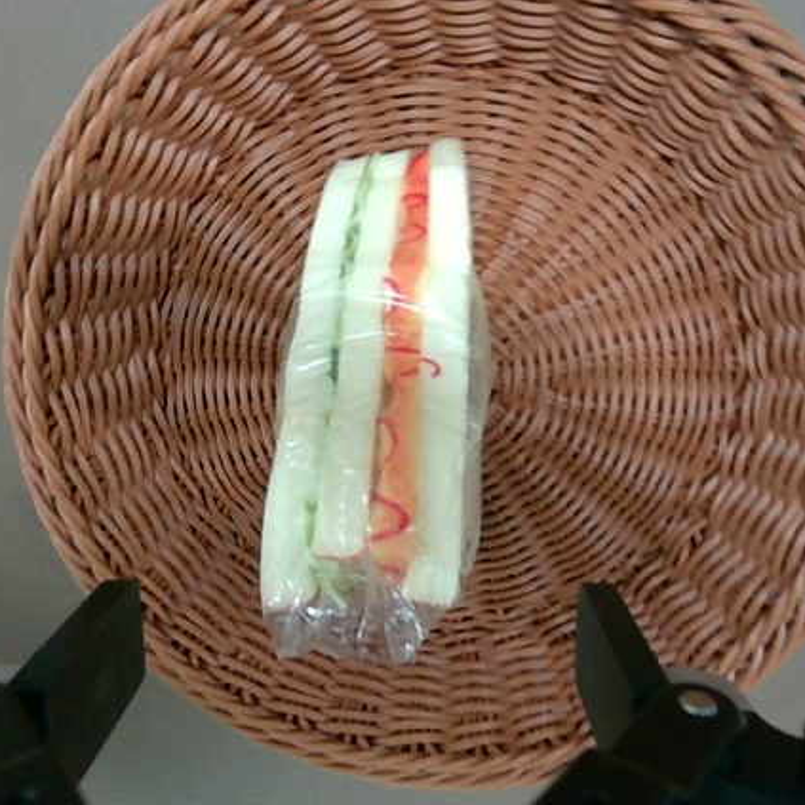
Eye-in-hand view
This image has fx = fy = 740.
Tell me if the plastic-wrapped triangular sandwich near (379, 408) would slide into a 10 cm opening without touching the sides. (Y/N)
Y.

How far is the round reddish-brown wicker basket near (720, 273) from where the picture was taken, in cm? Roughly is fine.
27 cm.

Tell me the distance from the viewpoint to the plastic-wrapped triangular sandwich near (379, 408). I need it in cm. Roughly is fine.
19 cm.

